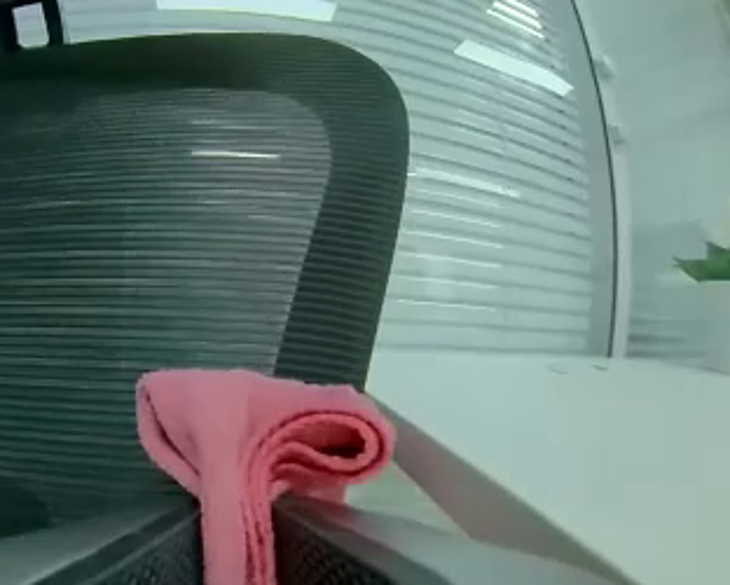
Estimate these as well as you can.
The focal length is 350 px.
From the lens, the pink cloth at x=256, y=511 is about 8.4 centimeters away.
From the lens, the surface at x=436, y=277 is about 34.4 centimeters away.
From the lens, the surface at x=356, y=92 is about 19.4 centimeters away.
